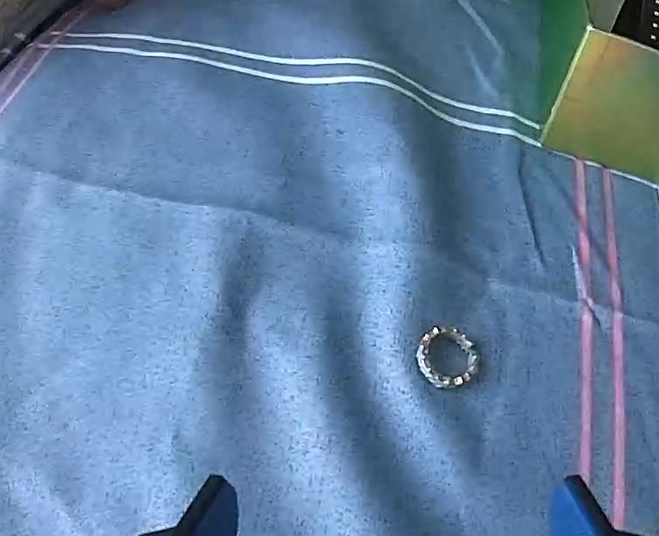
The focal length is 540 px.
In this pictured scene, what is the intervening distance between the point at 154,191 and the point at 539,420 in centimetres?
18.2

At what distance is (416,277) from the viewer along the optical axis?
20.1 cm

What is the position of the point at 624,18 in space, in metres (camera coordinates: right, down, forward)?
(0.157, -0.146, 0.245)

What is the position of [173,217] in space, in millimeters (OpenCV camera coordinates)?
(-65, -22, 220)

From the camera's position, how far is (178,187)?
0.751 ft

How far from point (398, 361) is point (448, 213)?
0.229 ft

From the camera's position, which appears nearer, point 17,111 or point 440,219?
point 440,219

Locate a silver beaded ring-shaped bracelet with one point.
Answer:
(448, 359)

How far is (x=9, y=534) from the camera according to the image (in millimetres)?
149

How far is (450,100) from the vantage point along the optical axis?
259 mm

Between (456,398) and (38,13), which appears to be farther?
(38,13)

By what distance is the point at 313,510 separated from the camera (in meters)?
0.157

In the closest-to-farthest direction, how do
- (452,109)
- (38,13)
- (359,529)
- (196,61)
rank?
(359,529)
(452,109)
(196,61)
(38,13)

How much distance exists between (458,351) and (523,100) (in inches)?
5.93

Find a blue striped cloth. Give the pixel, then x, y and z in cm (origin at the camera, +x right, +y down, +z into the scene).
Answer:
[216, 275], at (-4.3, 0.2, 20.3)

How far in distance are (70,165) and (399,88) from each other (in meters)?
0.164

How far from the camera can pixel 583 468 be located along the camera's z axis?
162 millimetres

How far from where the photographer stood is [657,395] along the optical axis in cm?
17.6

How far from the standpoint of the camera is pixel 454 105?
0.844ft
